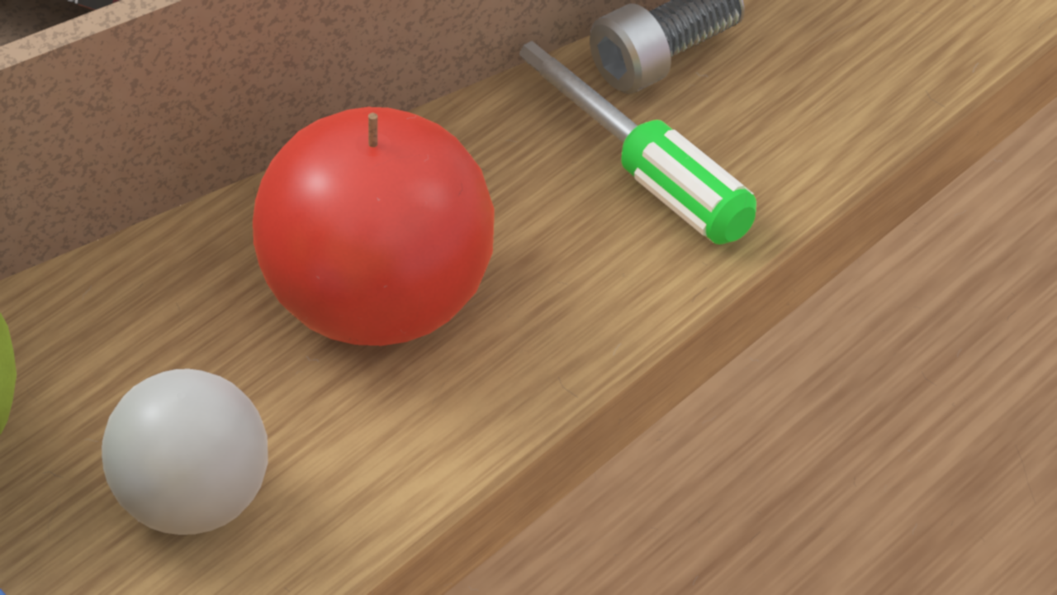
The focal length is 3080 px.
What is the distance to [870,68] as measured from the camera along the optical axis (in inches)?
37.10

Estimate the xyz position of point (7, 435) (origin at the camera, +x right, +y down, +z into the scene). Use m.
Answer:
(-0.140, 0.037, 0.827)

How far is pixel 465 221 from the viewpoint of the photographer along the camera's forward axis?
0.823 m

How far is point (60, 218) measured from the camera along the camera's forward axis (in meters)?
0.866

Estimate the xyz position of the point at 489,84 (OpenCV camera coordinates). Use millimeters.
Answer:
(-12, -64, 932)

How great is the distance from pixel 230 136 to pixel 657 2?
15.3 cm

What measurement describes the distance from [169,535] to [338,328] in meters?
0.073

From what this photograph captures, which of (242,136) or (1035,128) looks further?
(1035,128)

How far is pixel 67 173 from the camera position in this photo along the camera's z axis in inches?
33.71

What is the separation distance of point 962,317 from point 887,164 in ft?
2.792

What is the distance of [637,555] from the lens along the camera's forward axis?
162.0 centimetres

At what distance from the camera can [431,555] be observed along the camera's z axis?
0.811 metres

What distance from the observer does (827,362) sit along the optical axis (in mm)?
1722

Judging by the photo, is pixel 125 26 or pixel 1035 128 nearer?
pixel 125 26

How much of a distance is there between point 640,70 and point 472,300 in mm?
97

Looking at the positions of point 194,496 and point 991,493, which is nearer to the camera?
point 194,496

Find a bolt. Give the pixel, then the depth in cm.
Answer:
[655, 38], 91.6 cm

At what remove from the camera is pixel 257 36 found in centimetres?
86.6
